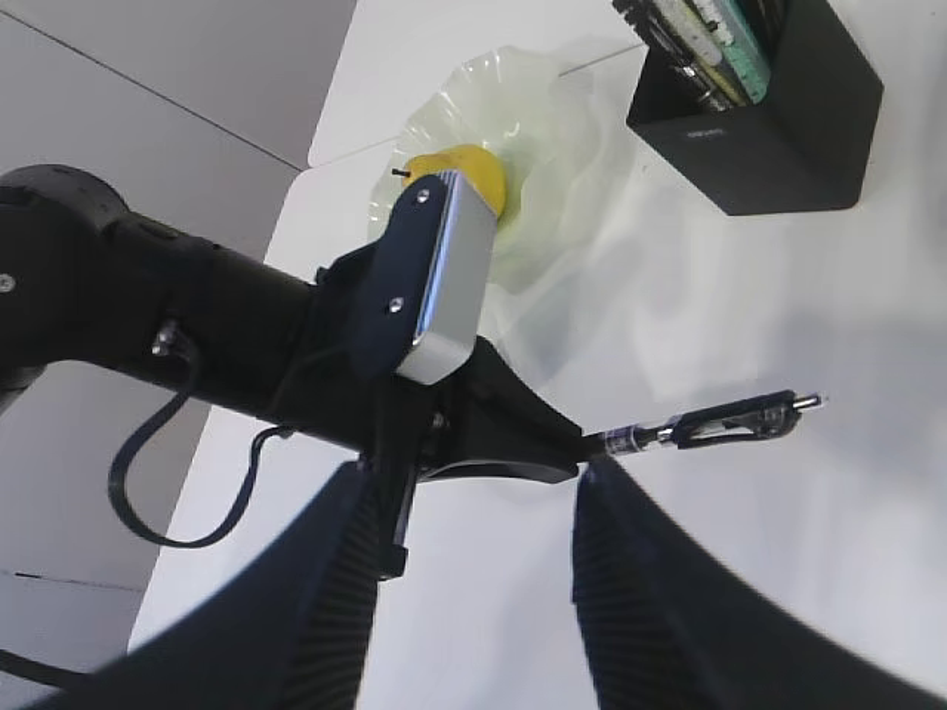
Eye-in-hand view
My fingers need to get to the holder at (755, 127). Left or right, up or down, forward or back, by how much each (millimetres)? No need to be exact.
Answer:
131 millimetres right, then 20 millimetres up, then 229 millimetres forward
